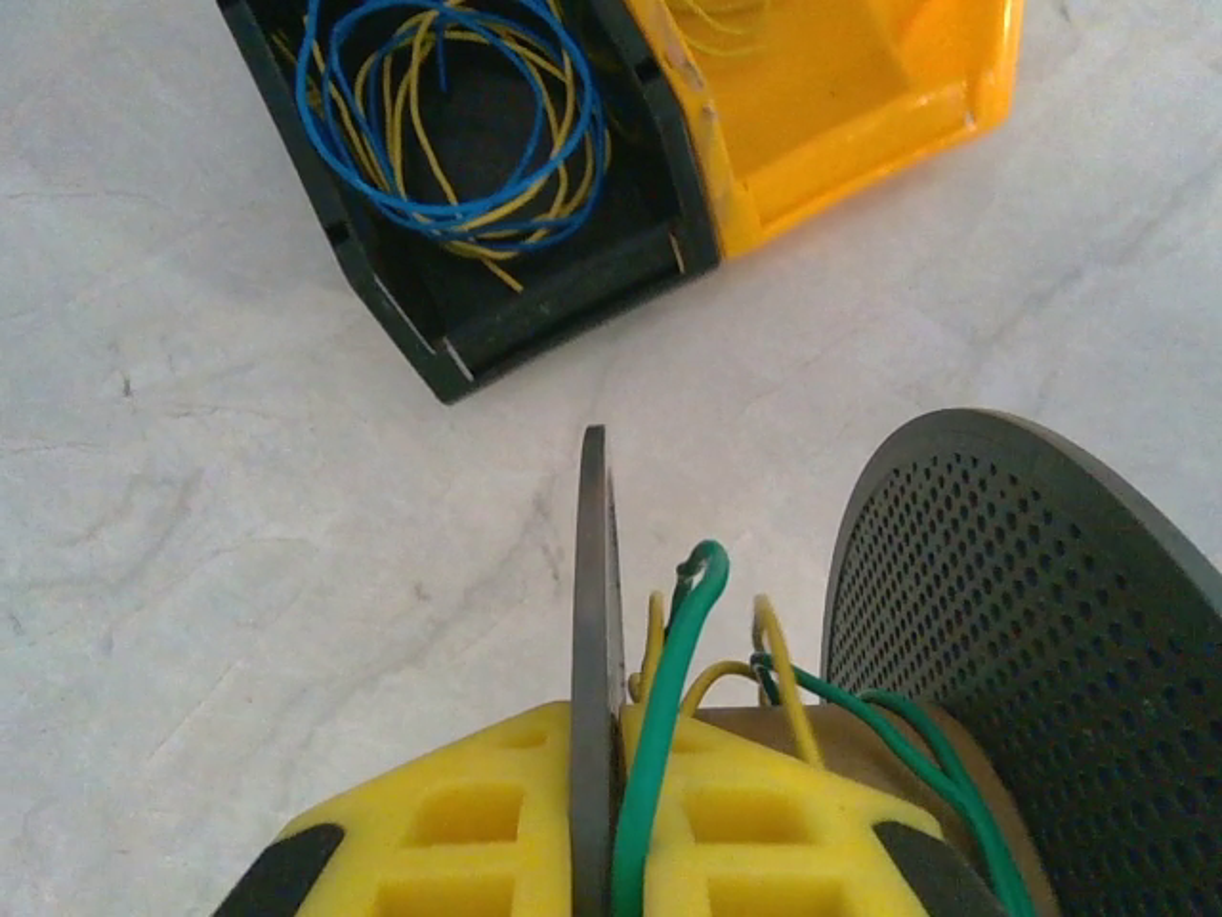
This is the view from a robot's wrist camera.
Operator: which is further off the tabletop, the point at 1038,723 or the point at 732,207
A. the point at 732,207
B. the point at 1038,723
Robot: B
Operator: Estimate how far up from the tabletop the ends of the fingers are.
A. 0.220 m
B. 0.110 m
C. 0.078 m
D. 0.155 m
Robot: A
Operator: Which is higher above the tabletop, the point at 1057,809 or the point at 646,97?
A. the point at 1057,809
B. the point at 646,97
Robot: A
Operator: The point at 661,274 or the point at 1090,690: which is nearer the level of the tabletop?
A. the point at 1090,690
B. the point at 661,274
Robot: B
